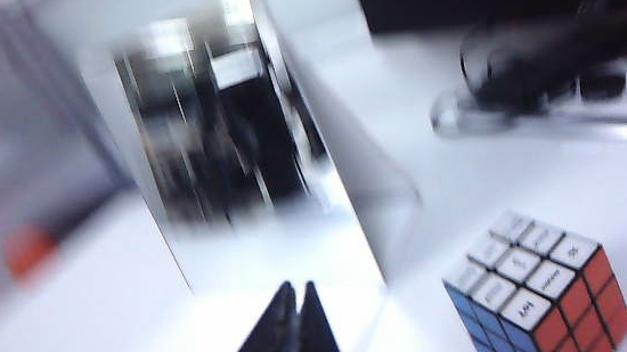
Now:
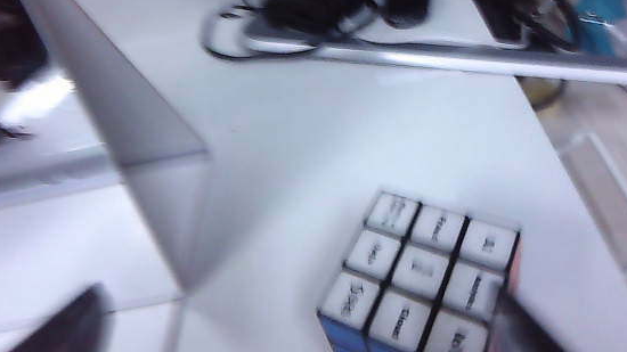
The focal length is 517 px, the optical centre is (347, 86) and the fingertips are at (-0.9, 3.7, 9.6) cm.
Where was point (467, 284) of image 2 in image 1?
[548, 274]
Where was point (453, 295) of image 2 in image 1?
[535, 280]
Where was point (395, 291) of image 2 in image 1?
[496, 275]
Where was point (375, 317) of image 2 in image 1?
[480, 289]
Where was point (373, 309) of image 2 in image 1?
[478, 283]
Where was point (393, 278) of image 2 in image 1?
[498, 267]
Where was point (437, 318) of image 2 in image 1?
[518, 293]
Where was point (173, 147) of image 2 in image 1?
[390, 188]
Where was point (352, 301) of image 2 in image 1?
[466, 278]
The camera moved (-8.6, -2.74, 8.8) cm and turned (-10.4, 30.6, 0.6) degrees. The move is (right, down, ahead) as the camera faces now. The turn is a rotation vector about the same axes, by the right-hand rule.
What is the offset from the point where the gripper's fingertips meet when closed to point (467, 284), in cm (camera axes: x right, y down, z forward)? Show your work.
Match in image 1: (548, 274)
Lens distortion: small
Corrected for the turn = (548, 274) rotated by (10.4, -30.6, -0.6) degrees = (260, 164)
Parallax in x = 260 - 467 = -207 px
Pixels from centre = 260 - 347 = -87 px
Depth = (focal length × move right - pixels from centre × move ahead) / parallax = (517 × (-8.6) - (-87) × 8.8) / (-207) = (-4446.2 - (-765.6)) / (-207) = -3680.6 / (-207) = 17.8 cm
Right of the camera = (x - centre x) × depth / focal length = (467 - 347) × 17.8 / 517 = 4.1 cm
Down from the camera = (y - centre y) × depth / focal length = (284 - 86) × 17.8 / 517 = 6.8 cm
Offset = (right, down, depth) - fingertips = (4.1, 6.8, 17.8) - (-0.9, 3.7, 9.6) = (5.0, 3.1, 8.2) cm
Between the fingers? no
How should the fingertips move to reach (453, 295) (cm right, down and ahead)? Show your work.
Match in image 1: (535, 280)
Lens distortion: small
Corrected for the turn = (535, 280) rotated by (10.4, -30.6, -0.6) degrees = (249, 171)
Parallax in x = 249 - 453 = -204 px
Pixels from centre = 249 - 347 = -98 px
Depth = (focal length × move right - pixels from centre × move ahead) / parallax = (517 × (-8.6) - (-98) × 8.8) / (-204) = (-4446.2 - (-862.4)) / (-204) = -3583.8 / (-204) = 17.6 cm
Right of the camera = (x - centre x) × depth / focal length = (453 - 347) × 17.6 / 517 = 3.6 cm
Down from the camera = (y - centre y) × depth / focal length = (295 - 86) × 17.6 / 517 = 7.1 cm
Offset = (right, down, depth) - fingertips = (3.6, 7.1, 17.6) - (-0.9, 3.7, 9.6) = (4.5, 3.4, 8.0) cm
Between the fingers? no
